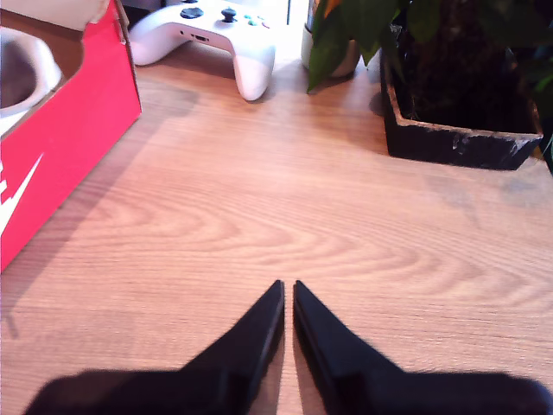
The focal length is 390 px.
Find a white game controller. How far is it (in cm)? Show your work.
Pixel: (217, 39)
Opposite edges: (144, 17), (275, 58)
Span in the image = sqrt((275 - 144)^2 + (58 - 17)^2) = 137 px
Real span ≈ 14.1 cm
Depth = focal length * real span / span in the image = 390 * 14.1 / 137 = 40.1 cm
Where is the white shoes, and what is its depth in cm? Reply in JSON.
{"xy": [22, 78], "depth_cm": 27.4}
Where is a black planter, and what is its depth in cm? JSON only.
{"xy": [458, 139], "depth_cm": 32.4}
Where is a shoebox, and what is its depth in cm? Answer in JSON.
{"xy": [60, 147], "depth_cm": 27.3}
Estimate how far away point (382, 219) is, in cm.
30.8
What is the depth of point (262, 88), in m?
0.38
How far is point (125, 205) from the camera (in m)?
0.30
